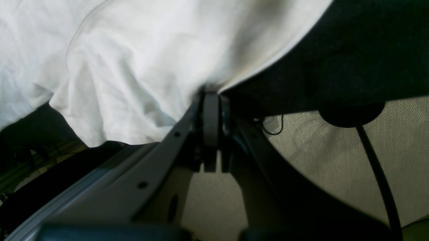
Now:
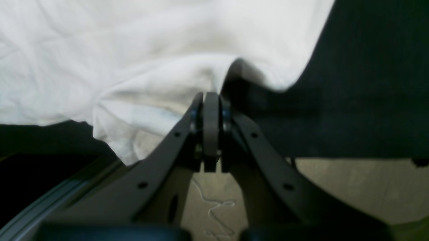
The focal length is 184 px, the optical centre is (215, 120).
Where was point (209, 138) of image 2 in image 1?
moved
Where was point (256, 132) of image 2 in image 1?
on the gripper
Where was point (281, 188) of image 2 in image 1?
on the gripper
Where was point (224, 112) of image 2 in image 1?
on the gripper
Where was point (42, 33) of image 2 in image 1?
out of view
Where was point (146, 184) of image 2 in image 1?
on the gripper
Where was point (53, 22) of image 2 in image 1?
out of view
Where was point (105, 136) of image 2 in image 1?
[57, 105]
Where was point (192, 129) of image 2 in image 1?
on the gripper
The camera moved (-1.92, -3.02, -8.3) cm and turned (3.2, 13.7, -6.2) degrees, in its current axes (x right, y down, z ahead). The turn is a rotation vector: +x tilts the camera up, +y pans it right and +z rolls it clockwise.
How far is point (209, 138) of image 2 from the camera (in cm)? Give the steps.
In image 1: it moved, so can't triangulate
Estimated depth: about 9.1 cm
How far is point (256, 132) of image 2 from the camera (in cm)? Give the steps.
In image 1: it moves with the camera, so can't triangulate
Estimated depth: about 8.6 cm
